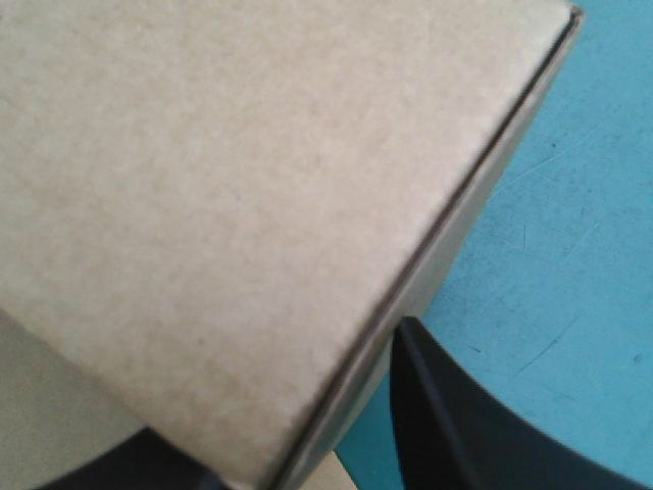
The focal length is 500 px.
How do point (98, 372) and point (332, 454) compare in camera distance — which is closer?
point (98, 372)

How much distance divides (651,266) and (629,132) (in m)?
0.075

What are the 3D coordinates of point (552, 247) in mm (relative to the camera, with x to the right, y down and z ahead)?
(116, 13, 260)

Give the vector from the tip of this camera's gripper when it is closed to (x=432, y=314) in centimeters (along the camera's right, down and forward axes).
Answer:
(5.2, 1.5, 13.1)

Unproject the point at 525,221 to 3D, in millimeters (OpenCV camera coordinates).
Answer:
(105, 0, 266)

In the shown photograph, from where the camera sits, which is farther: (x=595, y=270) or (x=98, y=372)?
(x=595, y=270)

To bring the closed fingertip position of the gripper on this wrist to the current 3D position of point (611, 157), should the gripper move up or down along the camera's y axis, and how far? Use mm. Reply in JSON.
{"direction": "up", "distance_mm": 66}

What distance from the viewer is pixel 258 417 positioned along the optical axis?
0.237 ft

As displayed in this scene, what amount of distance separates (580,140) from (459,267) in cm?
10.0

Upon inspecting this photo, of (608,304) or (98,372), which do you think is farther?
(608,304)

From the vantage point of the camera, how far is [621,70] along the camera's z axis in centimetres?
29.0

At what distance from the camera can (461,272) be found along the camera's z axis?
259mm

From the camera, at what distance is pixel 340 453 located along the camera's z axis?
23.5 cm

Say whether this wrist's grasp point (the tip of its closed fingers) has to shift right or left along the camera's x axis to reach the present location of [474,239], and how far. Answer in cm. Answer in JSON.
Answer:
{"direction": "right", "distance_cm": 7.7}

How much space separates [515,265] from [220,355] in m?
0.215

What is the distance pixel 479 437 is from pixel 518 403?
188 mm

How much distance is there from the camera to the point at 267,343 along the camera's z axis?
7.6cm

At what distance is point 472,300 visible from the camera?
10.01 inches

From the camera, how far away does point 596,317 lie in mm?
248

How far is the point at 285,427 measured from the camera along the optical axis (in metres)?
0.072

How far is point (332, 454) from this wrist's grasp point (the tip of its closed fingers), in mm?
135

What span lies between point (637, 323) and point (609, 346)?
0.018m

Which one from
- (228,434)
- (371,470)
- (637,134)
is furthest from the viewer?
(637,134)

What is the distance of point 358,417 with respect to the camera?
0.239 m

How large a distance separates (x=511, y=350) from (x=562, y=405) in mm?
32

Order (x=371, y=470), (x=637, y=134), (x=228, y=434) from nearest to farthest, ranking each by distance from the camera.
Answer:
1. (x=228, y=434)
2. (x=371, y=470)
3. (x=637, y=134)

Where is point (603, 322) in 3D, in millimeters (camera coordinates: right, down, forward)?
(135, 49, 247)
